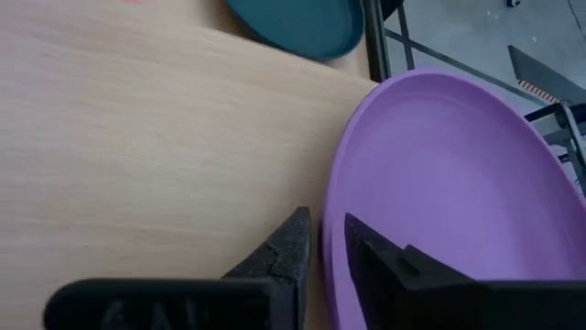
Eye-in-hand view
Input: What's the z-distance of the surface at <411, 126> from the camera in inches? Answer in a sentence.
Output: The surface at <411, 126> appears at a camera distance of 6.7 in.
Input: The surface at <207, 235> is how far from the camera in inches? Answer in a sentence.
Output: The estimated depth of the surface at <207, 235> from the camera is 4.2 in.
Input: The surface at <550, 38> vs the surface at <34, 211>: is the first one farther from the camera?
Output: Yes.
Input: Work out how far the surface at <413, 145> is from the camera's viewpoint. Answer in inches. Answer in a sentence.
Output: The surface at <413, 145> appears at a camera distance of 6.6 in.
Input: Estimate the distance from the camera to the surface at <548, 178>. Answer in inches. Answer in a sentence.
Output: The z-distance from the camera to the surface at <548, 178> is 7.2 in.
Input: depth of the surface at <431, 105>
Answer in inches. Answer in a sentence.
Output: Measured from the camera, the surface at <431, 105> is 6.9 in away.
